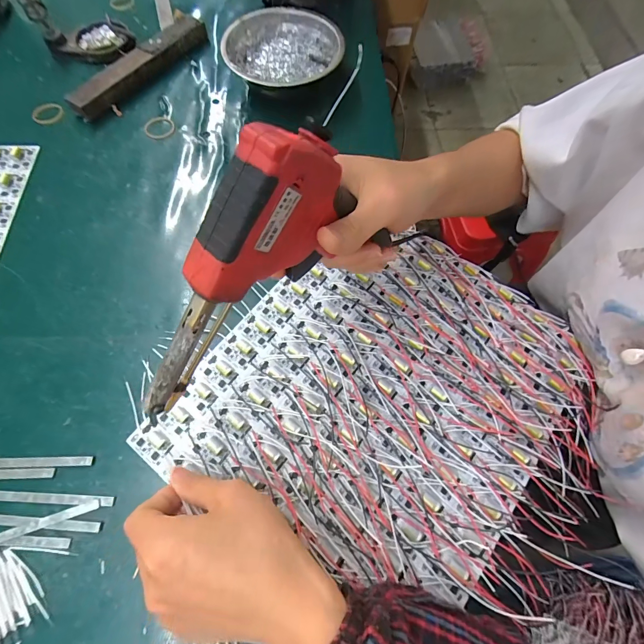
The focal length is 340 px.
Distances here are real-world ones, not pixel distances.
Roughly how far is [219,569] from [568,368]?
28.2cm

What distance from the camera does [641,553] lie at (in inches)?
9.56

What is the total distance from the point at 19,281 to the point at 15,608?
0.798 ft

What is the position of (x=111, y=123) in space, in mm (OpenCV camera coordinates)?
(-232, -219, 379)

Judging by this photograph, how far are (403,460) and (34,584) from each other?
0.834 feet

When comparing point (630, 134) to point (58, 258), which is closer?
point (630, 134)

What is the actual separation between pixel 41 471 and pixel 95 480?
39 millimetres

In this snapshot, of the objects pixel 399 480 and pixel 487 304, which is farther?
pixel 487 304

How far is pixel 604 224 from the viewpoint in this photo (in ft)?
0.838

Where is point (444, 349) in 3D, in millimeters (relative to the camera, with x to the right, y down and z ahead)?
(100, 22, 281)

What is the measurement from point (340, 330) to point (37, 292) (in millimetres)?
264

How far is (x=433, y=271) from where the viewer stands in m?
0.306

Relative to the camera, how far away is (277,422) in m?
0.257

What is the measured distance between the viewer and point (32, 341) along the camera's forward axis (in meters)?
0.282

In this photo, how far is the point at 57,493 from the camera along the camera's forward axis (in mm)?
240

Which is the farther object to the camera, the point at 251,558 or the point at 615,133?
the point at 615,133

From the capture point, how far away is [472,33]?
1331 mm

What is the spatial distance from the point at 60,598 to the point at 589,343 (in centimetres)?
40.0

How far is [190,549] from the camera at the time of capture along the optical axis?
0.168 meters

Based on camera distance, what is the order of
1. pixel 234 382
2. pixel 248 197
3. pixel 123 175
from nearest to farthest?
pixel 248 197 → pixel 234 382 → pixel 123 175

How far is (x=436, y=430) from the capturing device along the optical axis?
253 mm

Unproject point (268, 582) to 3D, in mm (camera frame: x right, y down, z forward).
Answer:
(-26, 128, 169)

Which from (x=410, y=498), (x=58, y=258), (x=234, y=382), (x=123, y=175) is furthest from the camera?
(x=123, y=175)
